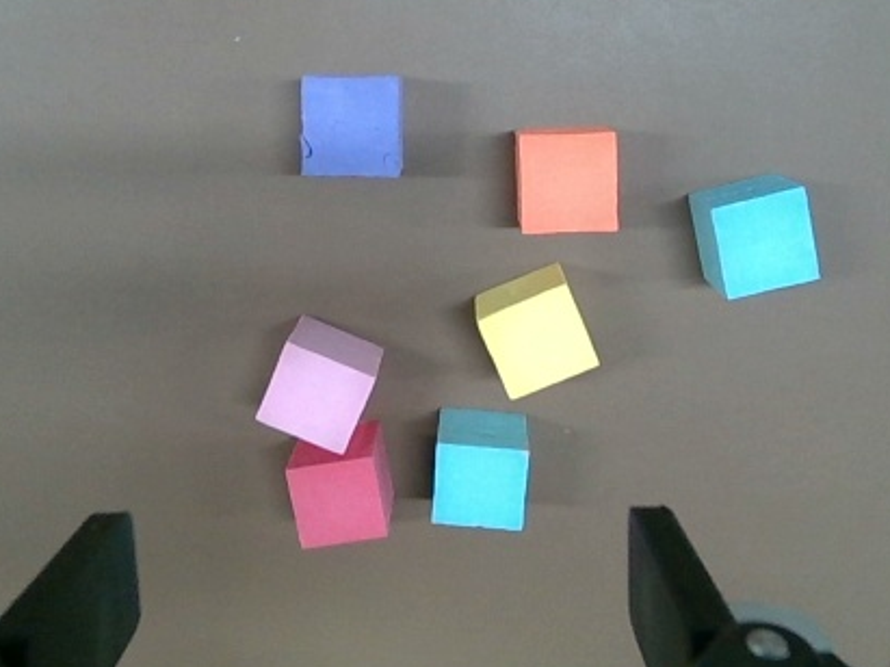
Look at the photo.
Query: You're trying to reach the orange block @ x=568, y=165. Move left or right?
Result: right
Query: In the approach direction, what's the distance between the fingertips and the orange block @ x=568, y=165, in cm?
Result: 35.2 cm
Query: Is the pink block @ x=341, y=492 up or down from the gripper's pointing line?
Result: down
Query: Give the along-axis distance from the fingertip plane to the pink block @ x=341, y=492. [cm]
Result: 37.7 cm
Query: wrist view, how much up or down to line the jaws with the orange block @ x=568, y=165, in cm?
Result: up by 4.8 cm
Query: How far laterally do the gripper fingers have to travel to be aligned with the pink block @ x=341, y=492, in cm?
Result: left by 5.2 cm
